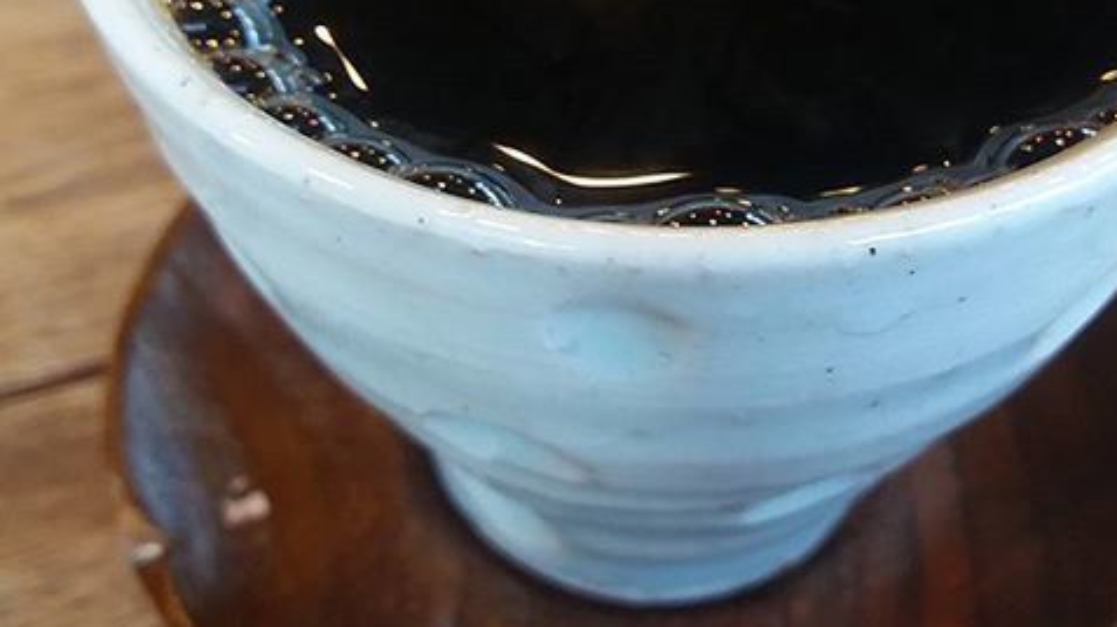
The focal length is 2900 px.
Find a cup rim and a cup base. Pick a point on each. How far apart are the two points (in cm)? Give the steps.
Cup rim: at (640, 235), depth ≈ 23.9 cm
Cup base: at (640, 567), depth ≈ 29.8 cm
Gap in the image plane ≈ 3.8 cm
Depth gap = 29.8 - 23.9 = 5.9 cm
Distance = √(gap in the image plane² + depth gap²) = √(3.8² + 5.9²) = 7.0 cm
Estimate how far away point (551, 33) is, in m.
0.30
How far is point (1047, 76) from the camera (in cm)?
30.1
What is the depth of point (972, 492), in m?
0.32
